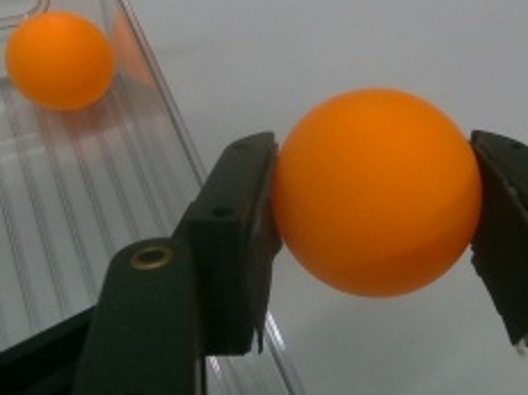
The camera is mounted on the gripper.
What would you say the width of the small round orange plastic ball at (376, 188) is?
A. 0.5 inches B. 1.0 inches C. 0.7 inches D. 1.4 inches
D.
